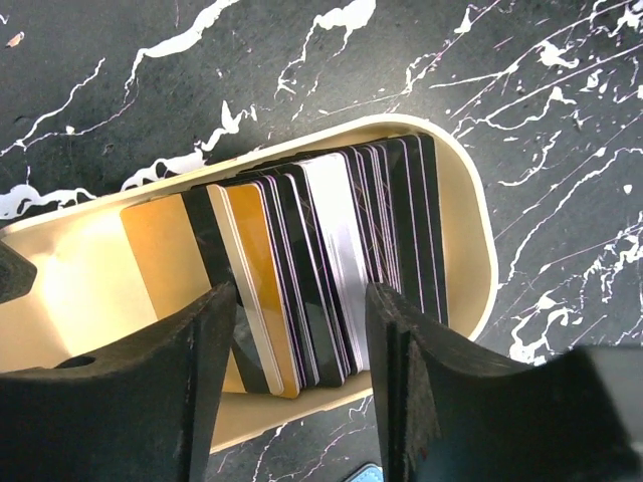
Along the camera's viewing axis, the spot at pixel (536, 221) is 20.2 cm out.
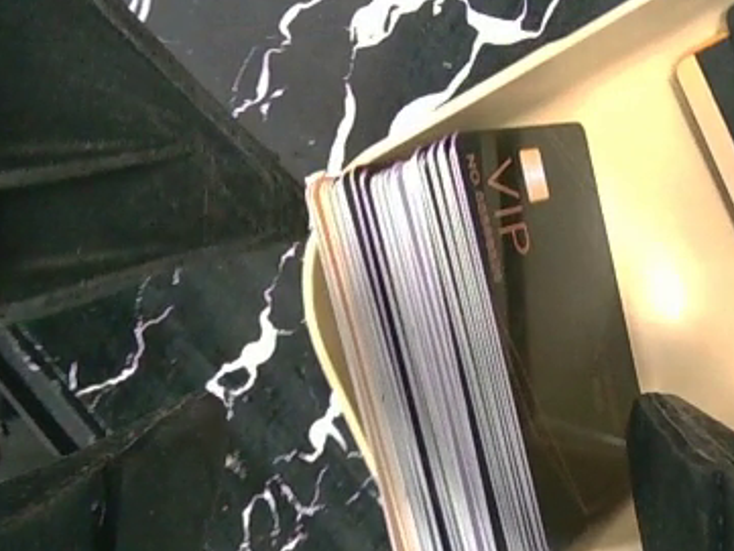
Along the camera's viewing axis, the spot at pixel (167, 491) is 12.0 cm out.
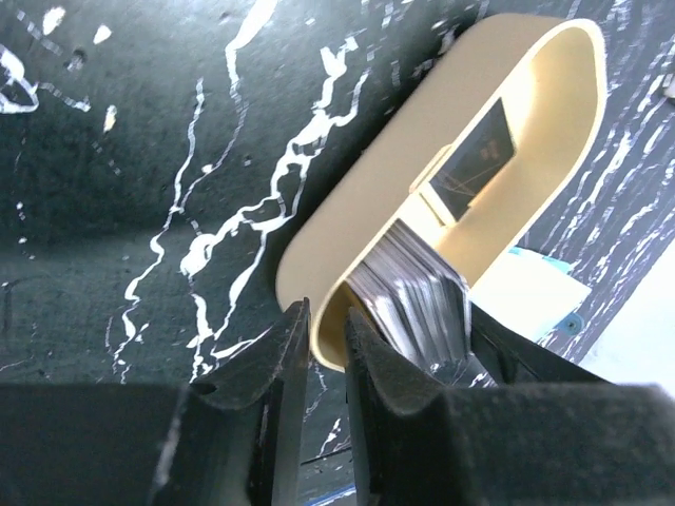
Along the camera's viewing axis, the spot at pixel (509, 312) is 36.2 cm out.
